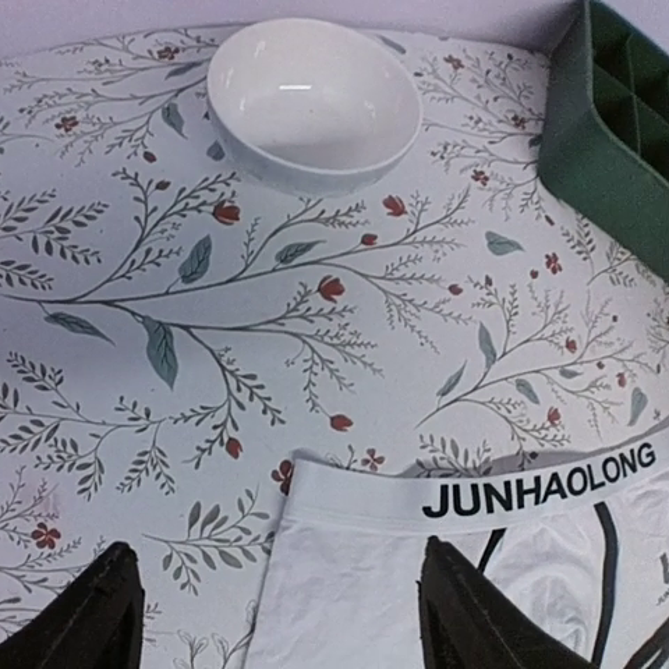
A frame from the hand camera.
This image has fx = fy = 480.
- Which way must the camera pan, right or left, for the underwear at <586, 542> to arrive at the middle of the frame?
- Right.
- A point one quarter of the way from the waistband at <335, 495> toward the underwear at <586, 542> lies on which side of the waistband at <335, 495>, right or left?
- Right.
